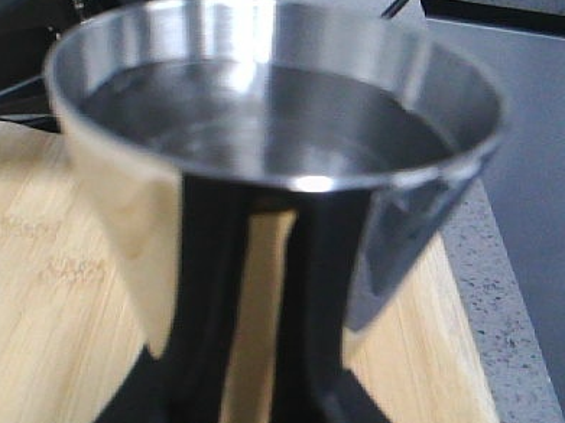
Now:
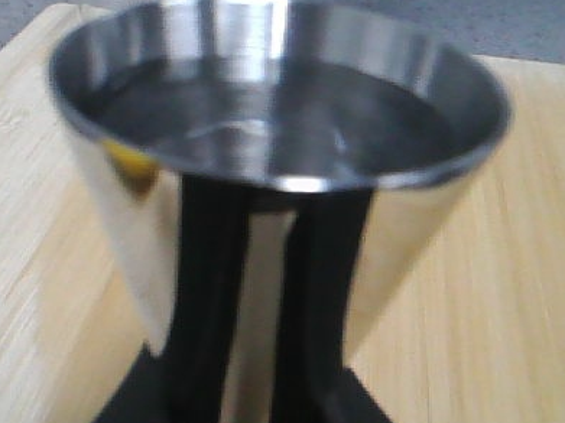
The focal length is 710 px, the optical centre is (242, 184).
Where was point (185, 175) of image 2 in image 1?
moved
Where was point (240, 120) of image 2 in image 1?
moved
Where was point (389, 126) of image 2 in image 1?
moved
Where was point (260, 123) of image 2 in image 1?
moved
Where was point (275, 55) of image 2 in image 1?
moved
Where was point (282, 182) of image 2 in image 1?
moved
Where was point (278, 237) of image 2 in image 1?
moved
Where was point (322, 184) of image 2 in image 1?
moved
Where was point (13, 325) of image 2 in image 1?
out of view
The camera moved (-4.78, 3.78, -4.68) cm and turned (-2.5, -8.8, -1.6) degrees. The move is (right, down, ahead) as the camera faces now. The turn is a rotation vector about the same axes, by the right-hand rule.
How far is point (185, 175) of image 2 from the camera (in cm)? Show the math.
In image 1: it moved, so can't triangulate
Estimated depth: about 6.0 cm
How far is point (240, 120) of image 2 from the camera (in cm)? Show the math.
In image 1: it moved, so can't triangulate
Estimated depth: about 10.9 cm
